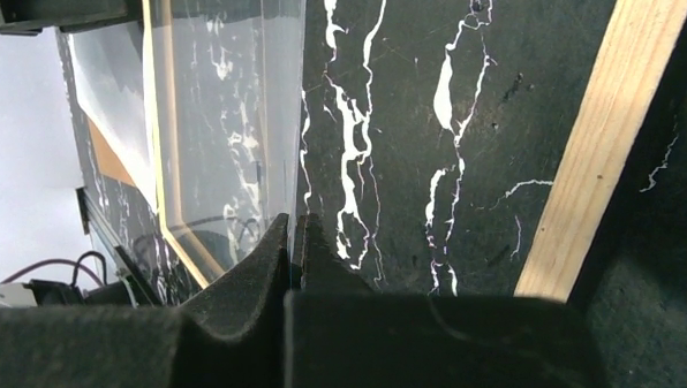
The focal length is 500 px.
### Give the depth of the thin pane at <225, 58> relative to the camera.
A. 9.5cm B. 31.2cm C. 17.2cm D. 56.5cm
B. 31.2cm

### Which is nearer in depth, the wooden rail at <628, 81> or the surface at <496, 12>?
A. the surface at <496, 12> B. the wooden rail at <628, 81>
B. the wooden rail at <628, 81>

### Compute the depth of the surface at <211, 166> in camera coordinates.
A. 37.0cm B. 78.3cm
A. 37.0cm

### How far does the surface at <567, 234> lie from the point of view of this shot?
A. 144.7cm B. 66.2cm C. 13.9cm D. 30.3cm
C. 13.9cm

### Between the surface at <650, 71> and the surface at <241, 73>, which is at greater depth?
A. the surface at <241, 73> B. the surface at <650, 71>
A. the surface at <241, 73>

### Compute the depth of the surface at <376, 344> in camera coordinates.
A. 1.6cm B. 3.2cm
B. 3.2cm

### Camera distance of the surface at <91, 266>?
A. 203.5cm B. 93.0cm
B. 93.0cm

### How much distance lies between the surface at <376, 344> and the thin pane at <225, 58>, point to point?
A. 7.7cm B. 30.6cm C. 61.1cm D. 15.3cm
B. 30.6cm

